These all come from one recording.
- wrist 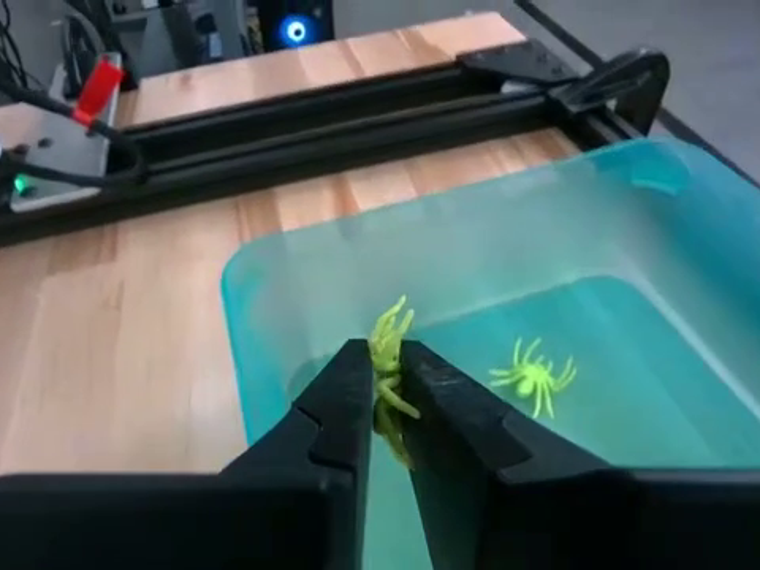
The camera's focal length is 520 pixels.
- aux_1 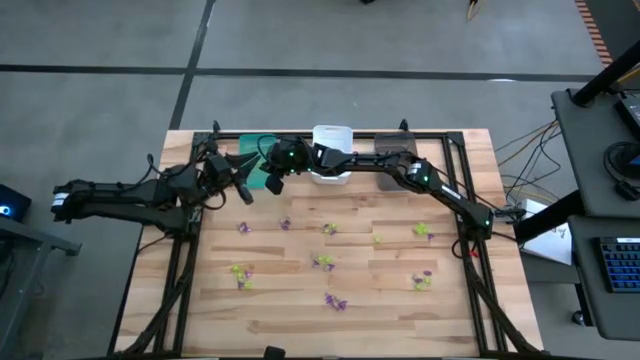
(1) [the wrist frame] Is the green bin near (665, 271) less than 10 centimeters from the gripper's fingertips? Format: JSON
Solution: {"value": false}
